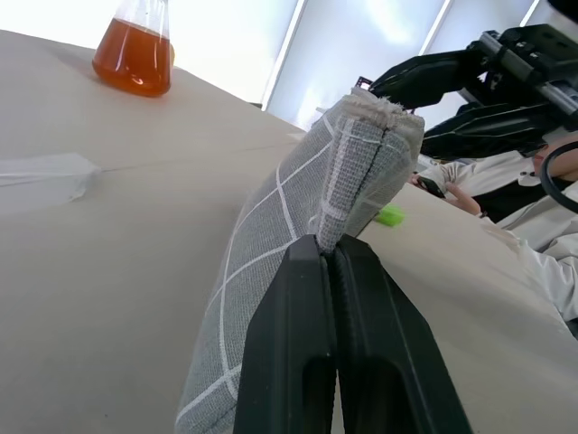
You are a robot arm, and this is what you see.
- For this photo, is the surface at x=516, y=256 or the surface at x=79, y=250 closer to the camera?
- The surface at x=79, y=250.
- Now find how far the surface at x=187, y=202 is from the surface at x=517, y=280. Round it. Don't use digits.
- Thirty-eight centimetres.
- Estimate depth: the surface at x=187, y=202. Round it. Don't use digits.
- Twenty-six centimetres.
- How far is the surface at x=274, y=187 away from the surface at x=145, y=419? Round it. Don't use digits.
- Ten centimetres.
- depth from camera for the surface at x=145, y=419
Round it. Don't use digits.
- Eleven centimetres.
